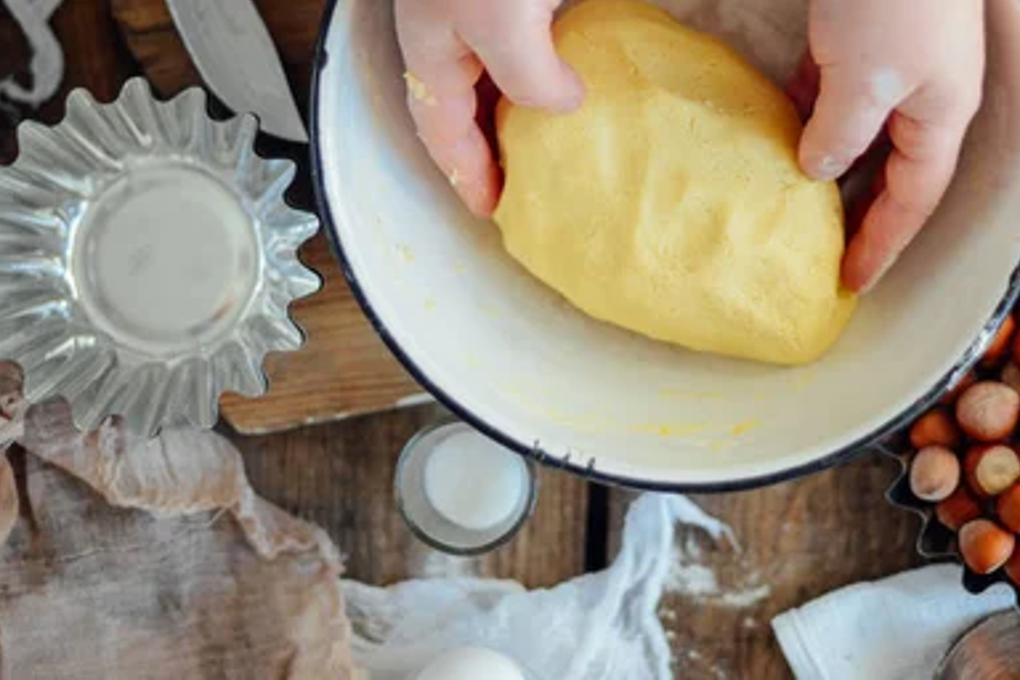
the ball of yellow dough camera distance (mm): 701
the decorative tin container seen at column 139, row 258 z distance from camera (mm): 772
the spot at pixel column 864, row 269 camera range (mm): 716
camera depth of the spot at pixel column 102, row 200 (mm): 777
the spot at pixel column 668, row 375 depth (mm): 735
